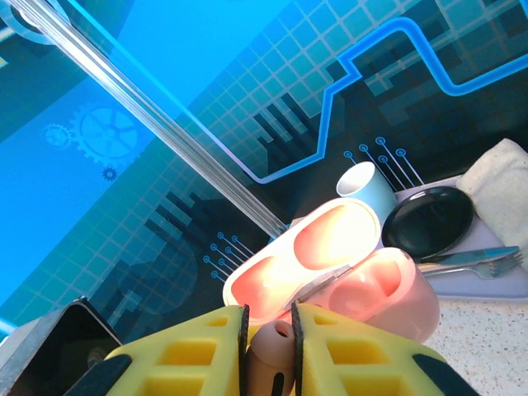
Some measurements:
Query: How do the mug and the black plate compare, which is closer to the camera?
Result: The black plate
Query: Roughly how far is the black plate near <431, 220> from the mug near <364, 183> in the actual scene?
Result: Approx. 137 mm
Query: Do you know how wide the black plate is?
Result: Approx. 148 mm
